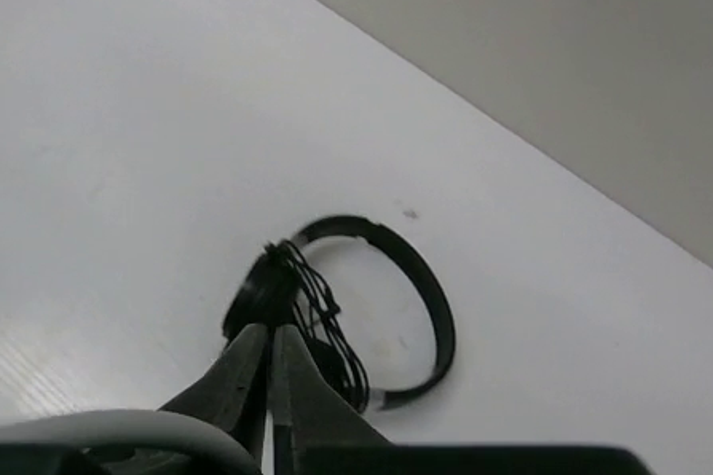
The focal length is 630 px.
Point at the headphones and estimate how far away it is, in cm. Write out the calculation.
Location: (283, 274)
Opposite edges: (258, 257), (451, 362)
Size in the image = √((451 − 258)² + (362 − 257)²) = 220 px
Physical size ≈ 15.8 cm
Distance = focal length × physical size ÷ size in the image = 630 × 15.8 ÷ 220 = 45.2 cm
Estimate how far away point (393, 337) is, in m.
0.48
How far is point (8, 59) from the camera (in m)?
0.58
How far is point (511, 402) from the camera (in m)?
0.47
